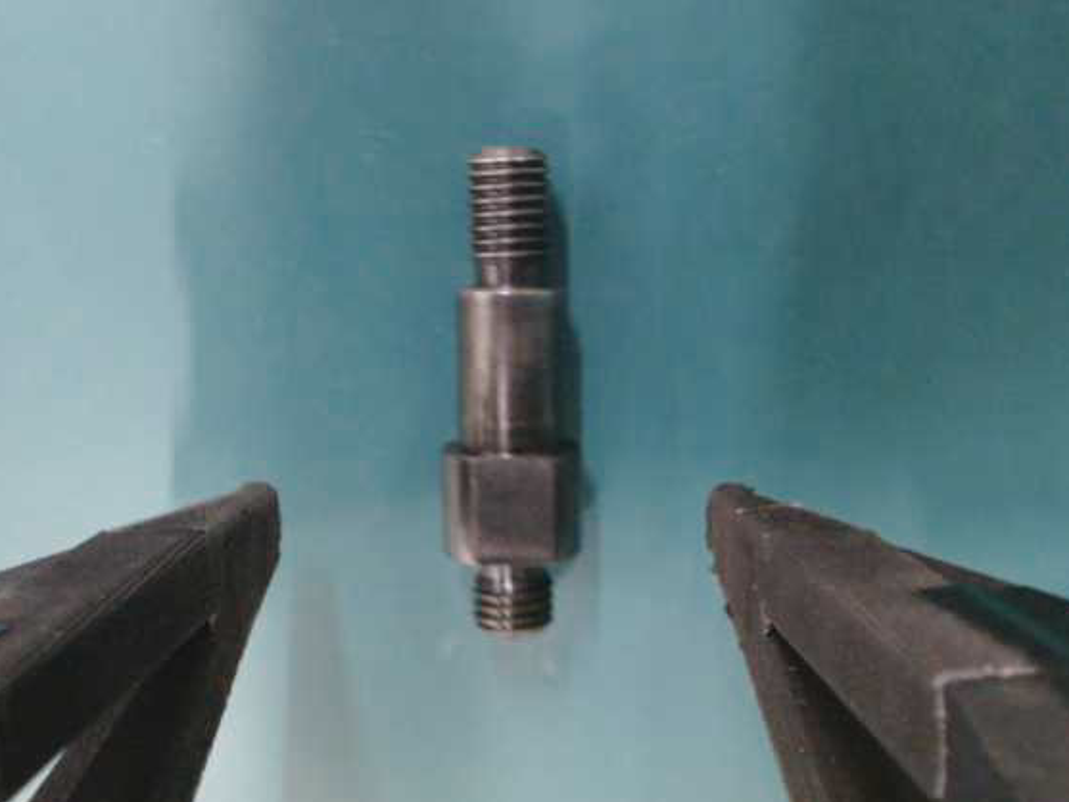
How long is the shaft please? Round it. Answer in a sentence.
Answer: I'd say 6 centimeters.
